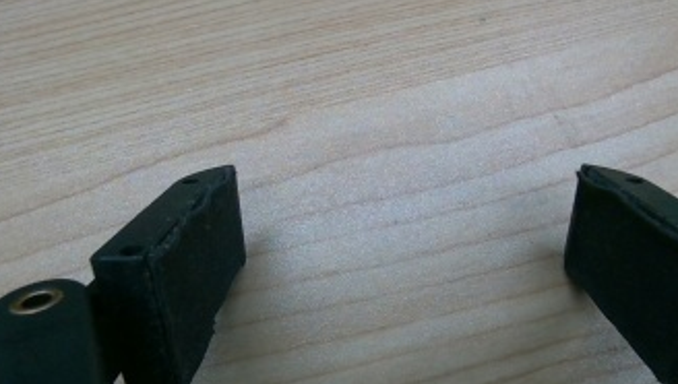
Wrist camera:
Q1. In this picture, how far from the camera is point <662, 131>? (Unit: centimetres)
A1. 11.3 centimetres

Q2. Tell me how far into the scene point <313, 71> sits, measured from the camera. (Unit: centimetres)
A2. 13.0 centimetres

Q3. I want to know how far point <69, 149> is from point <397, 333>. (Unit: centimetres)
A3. 9.7 centimetres

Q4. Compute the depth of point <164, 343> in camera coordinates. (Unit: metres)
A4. 0.069 metres

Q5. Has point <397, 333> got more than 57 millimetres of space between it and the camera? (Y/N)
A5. Y

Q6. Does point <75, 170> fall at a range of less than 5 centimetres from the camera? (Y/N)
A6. N

